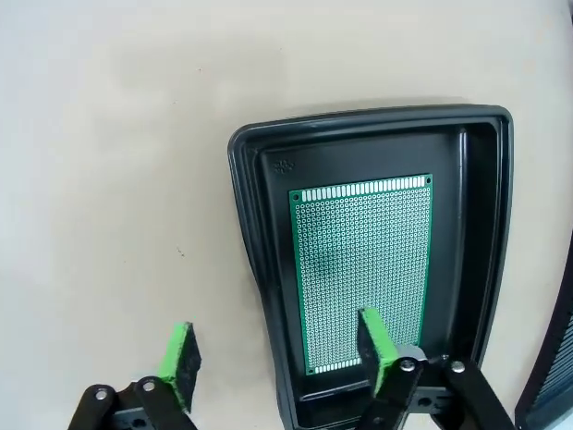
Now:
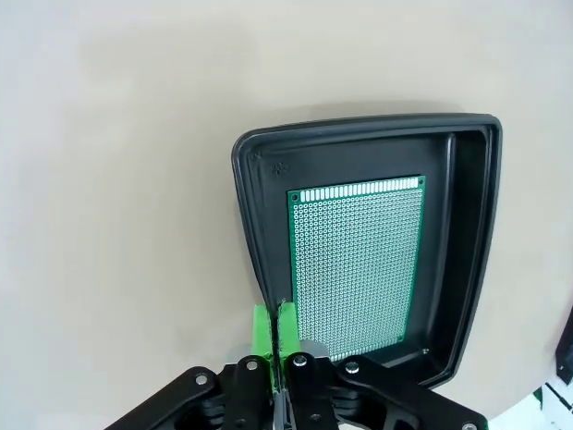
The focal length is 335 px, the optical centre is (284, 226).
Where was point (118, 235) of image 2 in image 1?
out of view
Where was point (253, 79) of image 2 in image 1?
[83, 119]
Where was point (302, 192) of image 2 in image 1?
moved
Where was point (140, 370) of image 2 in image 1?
[27, 376]
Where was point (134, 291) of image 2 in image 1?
[11, 306]
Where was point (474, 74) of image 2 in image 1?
[355, 91]
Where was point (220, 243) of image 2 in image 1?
[67, 273]
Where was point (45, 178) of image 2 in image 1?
out of view
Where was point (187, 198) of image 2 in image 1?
[37, 230]
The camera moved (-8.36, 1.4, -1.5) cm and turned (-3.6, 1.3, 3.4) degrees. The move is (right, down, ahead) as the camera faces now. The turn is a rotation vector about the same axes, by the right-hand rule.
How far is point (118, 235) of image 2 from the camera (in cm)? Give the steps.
In image 1: out of view, so can't triangulate
Depth by eye: about 14.9 cm
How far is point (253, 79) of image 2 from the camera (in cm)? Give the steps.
In image 1: (83, 119)
Lens distortion: too large to triangulate
Depth by eye: about 13.7 cm
